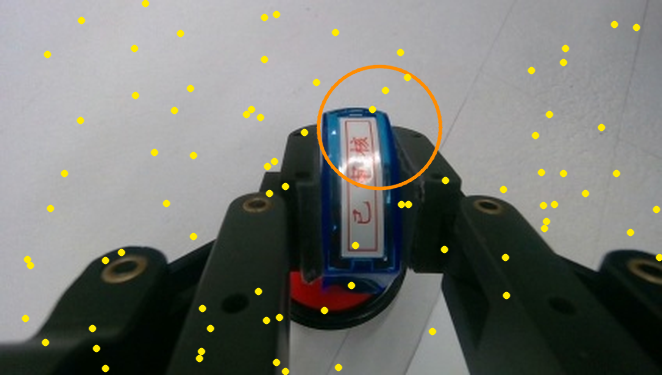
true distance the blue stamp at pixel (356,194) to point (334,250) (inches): 0.7
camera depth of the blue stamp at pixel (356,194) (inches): 3.7
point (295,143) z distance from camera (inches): 4.1
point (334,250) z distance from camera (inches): 3.7
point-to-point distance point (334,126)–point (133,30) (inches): 6.7
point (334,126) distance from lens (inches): 4.1
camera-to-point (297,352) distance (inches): 5.3
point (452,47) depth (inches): 8.8
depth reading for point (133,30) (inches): 7.9
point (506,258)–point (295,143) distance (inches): 2.6
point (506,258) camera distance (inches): 2.5
